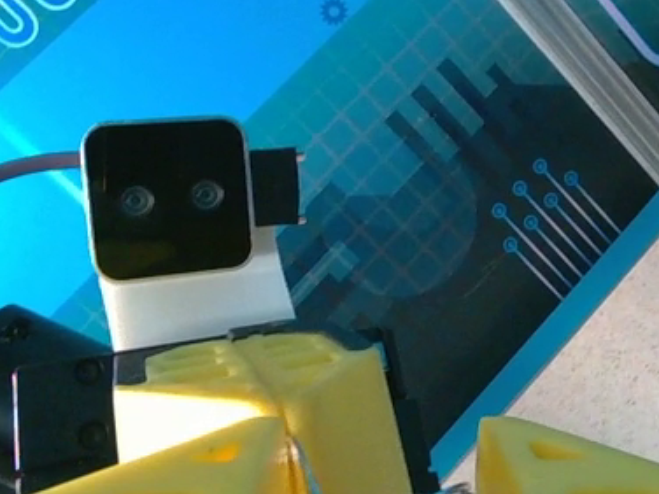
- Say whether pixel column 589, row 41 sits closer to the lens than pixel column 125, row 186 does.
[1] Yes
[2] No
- [2]
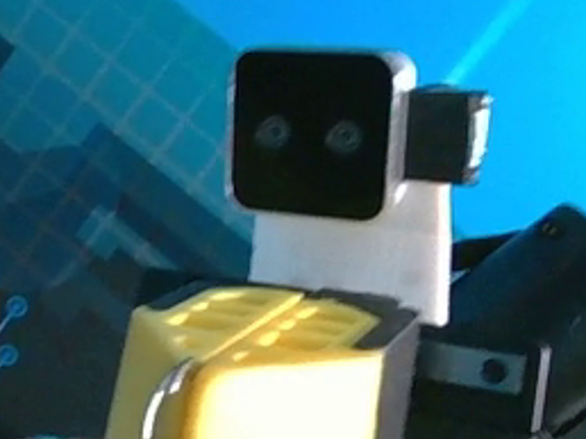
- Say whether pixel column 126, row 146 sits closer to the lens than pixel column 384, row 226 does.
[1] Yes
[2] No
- [2]
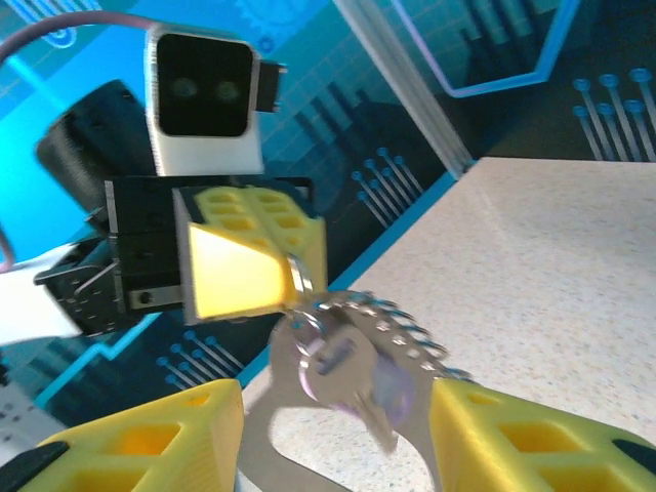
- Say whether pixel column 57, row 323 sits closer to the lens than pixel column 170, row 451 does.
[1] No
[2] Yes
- [1]
